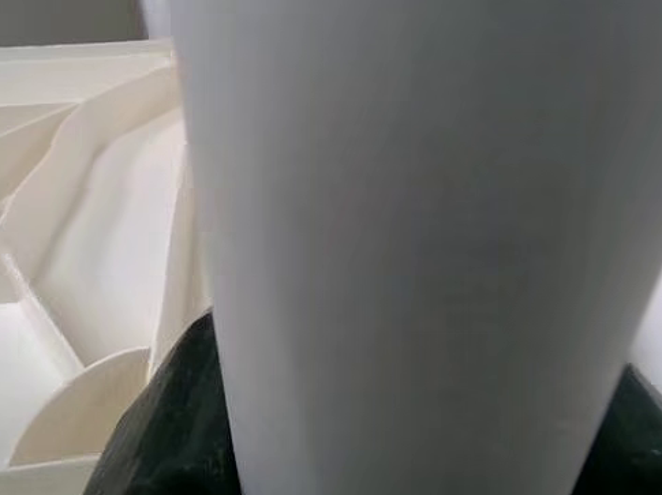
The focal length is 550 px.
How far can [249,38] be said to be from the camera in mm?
47

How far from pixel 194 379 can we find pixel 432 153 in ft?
0.129

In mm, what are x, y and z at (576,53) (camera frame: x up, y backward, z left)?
(15, -42, -18)

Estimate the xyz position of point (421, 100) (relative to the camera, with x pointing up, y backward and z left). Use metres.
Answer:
(0.012, -0.044, -0.007)

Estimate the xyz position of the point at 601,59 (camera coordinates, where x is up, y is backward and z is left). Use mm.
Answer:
(14, -42, -20)

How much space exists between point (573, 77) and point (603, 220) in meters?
0.014

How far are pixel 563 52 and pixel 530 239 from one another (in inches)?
0.62

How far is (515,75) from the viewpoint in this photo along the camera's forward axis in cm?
4.2

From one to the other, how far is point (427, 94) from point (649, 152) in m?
0.020

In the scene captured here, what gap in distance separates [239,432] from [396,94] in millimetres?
38

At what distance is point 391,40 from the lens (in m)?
0.042

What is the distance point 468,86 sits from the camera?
0.141 feet

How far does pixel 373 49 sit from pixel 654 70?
2.2 centimetres

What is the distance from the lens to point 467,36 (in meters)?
0.041

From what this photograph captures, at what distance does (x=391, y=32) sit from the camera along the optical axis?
4.2 centimetres

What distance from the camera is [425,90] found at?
1.72 inches

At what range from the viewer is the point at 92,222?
0.795 feet

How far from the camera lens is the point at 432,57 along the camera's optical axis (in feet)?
0.139
